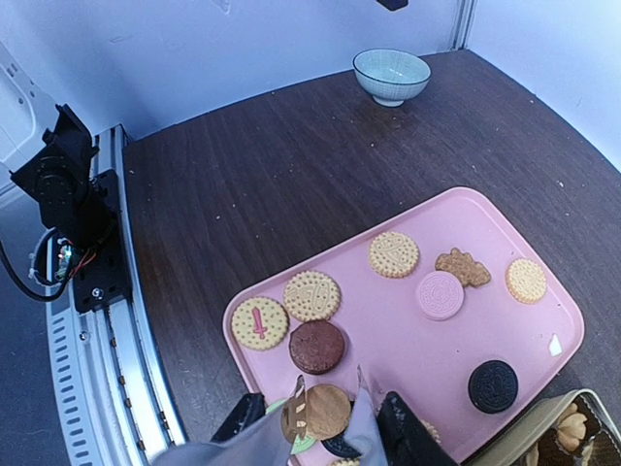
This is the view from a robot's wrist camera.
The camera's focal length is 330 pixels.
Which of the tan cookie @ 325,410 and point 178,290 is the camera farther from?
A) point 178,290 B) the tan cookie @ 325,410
A) point 178,290

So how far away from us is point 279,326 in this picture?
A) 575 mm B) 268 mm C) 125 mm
B) 268 mm

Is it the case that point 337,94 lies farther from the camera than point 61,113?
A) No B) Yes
B) Yes

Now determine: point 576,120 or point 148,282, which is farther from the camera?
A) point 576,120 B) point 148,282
A) point 576,120

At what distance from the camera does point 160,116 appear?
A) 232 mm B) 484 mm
B) 484 mm

